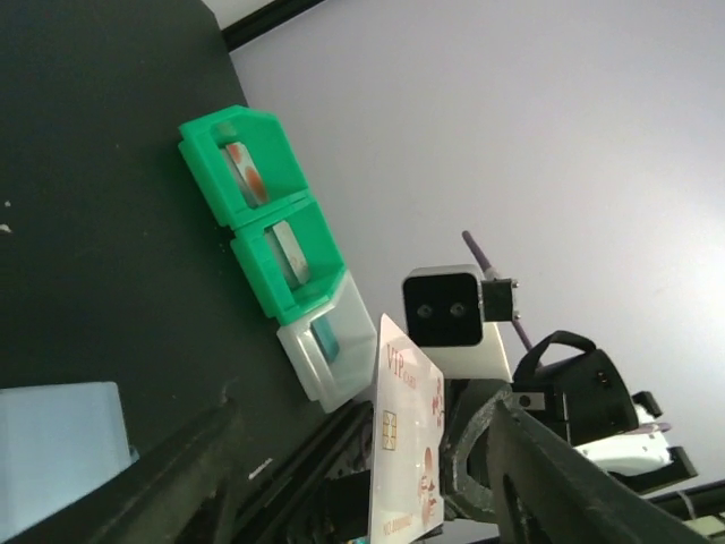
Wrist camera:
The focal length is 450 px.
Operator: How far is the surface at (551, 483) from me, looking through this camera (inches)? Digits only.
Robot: 2.7
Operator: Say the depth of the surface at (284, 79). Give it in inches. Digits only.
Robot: 32.6
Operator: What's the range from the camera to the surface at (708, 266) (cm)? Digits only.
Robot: 67.3
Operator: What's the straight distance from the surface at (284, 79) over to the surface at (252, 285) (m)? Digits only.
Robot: 0.490
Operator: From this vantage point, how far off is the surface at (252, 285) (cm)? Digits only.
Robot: 51.4
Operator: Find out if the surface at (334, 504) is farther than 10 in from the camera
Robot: yes
